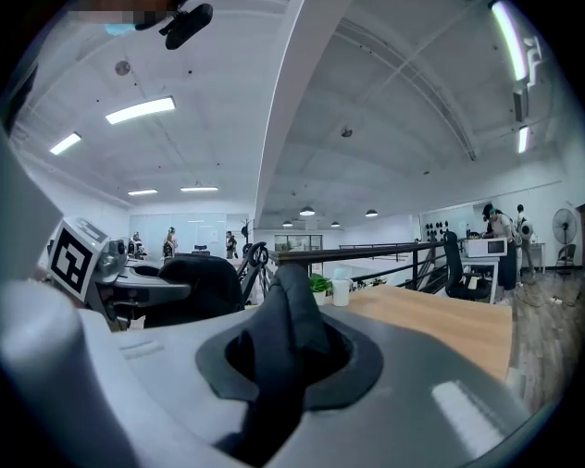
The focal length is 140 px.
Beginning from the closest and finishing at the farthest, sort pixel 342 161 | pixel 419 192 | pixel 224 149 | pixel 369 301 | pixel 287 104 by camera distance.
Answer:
pixel 369 301
pixel 287 104
pixel 224 149
pixel 342 161
pixel 419 192

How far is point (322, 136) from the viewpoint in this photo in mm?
3004

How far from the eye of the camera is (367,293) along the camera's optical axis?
76.0 cm

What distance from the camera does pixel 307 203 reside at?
21.206 feet

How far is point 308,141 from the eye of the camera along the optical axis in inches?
125.32

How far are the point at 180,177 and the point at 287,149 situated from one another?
4.120m

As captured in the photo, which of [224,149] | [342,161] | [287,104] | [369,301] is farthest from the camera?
[342,161]

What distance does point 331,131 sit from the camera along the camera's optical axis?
2829mm

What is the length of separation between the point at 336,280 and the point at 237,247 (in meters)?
5.395

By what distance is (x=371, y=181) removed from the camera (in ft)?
16.899

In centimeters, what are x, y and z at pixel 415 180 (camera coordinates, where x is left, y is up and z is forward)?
(-501.5, 218.2, 443.1)

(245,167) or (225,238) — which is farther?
(225,238)

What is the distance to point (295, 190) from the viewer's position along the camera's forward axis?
570.7 centimetres

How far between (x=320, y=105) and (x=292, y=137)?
1.068 m

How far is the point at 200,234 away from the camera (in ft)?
15.820

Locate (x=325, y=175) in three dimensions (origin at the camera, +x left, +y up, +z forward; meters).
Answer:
(-1.207, 2.161, 4.838)

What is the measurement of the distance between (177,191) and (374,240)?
8.868m

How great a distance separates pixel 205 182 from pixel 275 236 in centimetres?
373.7

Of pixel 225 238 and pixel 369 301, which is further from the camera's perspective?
pixel 225 238

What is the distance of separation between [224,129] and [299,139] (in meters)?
1.845

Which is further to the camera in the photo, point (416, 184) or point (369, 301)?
point (416, 184)

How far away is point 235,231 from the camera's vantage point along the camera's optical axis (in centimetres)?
542.8

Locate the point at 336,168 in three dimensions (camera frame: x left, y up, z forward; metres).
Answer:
(-1.513, 2.248, 4.437)
